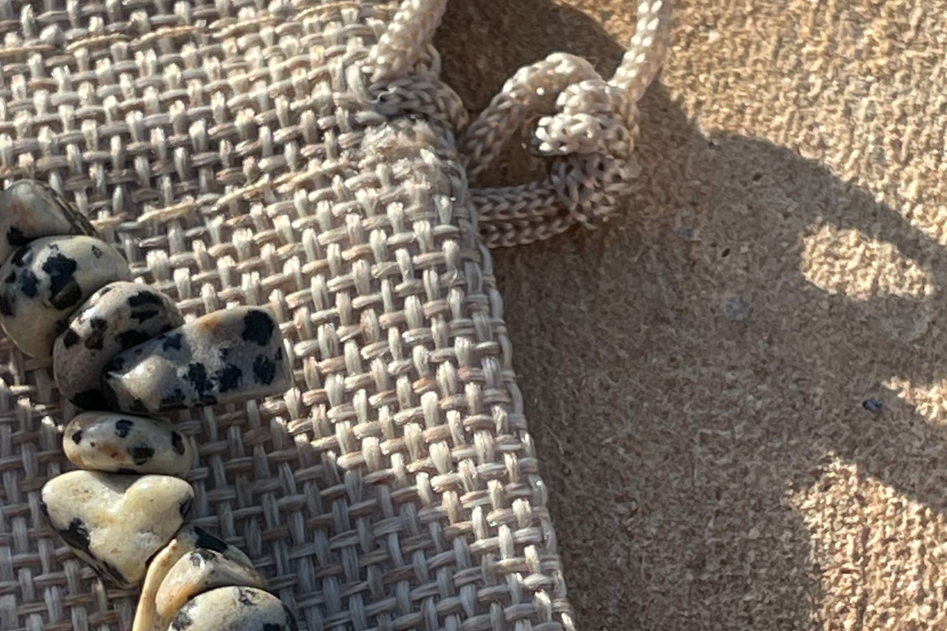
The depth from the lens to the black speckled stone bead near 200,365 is 13.6 centimeters.
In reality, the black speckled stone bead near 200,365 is 0.5 centimeters wide.
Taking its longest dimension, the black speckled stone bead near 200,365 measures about 1.0 centimeters.
